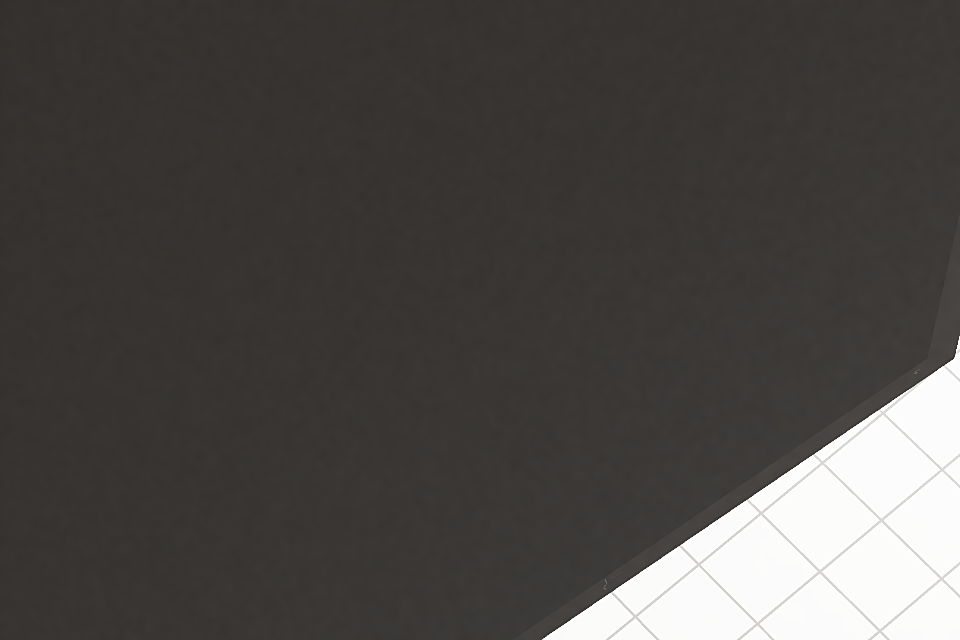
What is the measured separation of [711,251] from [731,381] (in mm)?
57

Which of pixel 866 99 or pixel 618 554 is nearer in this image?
pixel 866 99

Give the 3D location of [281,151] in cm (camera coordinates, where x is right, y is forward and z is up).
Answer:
(-2.6, 44.4, 2.2)

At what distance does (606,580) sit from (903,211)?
0.329 feet

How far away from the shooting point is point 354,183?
46.3cm

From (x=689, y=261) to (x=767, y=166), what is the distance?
0.071 ft

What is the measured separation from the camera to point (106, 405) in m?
0.467

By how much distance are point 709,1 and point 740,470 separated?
0.179 metres

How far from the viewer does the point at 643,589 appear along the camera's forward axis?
79.4 cm

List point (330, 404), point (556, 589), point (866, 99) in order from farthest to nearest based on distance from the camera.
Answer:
point (556, 589)
point (866, 99)
point (330, 404)

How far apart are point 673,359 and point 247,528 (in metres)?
0.095

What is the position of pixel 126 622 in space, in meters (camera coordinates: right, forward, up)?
(-0.055, 0.525, -0.047)

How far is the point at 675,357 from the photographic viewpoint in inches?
23.06

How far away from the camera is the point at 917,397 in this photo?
2.682ft

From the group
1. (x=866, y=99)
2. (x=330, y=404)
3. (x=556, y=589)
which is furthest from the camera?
(x=556, y=589)

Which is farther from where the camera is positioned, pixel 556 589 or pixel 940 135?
pixel 556 589

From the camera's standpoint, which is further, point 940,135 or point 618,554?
point 618,554

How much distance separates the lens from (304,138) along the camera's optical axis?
0.445 m

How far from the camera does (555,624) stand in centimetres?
65.3

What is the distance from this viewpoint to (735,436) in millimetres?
635

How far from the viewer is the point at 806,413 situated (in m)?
0.650

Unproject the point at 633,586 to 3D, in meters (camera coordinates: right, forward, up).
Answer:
(0.036, 0.795, -0.063)

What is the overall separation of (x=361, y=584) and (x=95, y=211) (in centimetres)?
16.2
